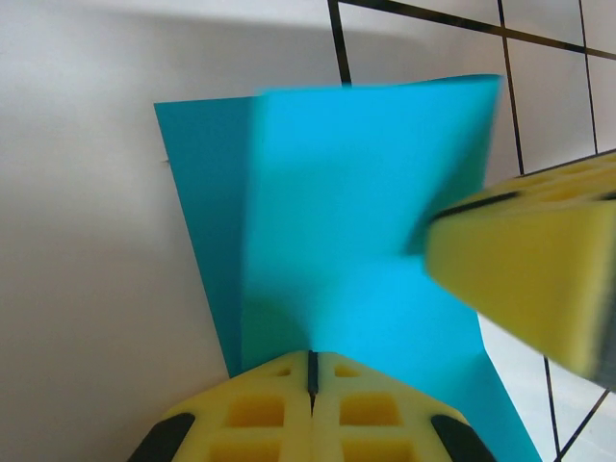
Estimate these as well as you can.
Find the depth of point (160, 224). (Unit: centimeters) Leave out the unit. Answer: 7.7
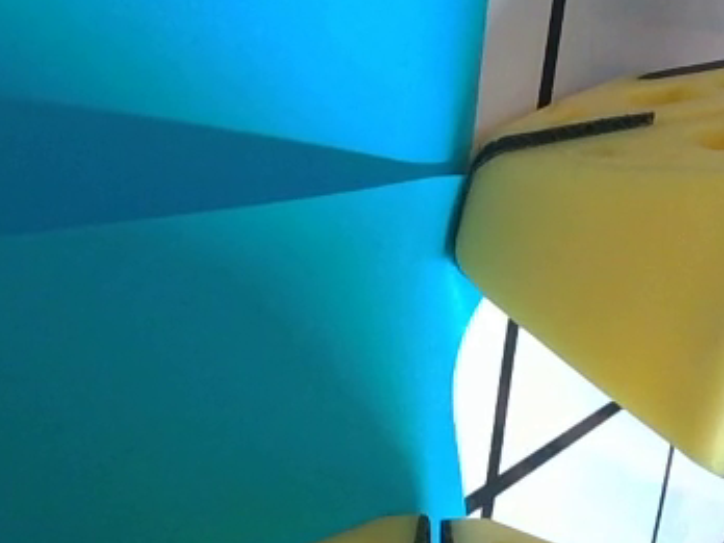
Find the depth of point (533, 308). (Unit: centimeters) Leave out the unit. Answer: 9.6
